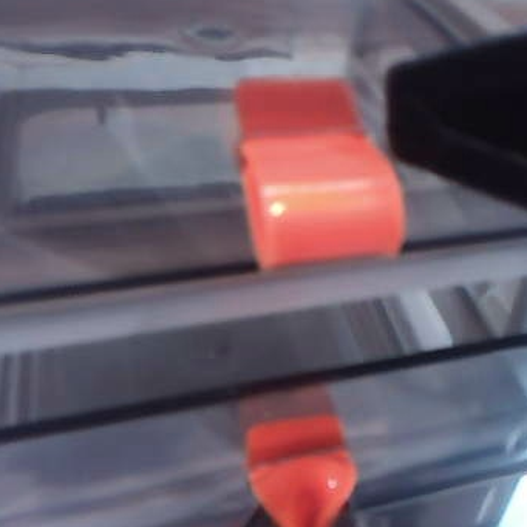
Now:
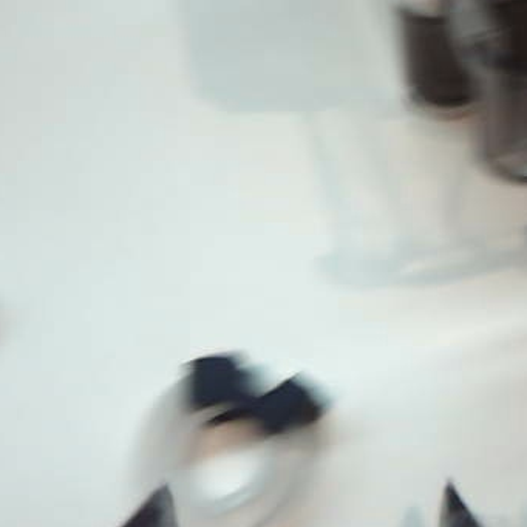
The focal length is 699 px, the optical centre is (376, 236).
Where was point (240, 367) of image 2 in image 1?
out of view
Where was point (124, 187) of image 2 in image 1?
out of view
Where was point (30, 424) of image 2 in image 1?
out of view
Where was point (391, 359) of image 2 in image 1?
out of view
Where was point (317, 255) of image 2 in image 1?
out of view
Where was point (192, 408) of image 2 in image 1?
out of view
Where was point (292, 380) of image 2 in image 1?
out of view
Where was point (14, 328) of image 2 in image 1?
out of view
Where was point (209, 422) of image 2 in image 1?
out of view
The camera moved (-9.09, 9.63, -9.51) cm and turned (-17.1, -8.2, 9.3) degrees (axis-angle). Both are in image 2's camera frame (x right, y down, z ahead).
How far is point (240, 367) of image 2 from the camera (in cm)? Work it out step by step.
Same point in image 1: out of view, so can't triangulate
Depth ≈ 21.2 cm
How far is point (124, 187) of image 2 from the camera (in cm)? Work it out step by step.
Same point in image 1: out of view, so can't triangulate
Depth ≈ 27.8 cm
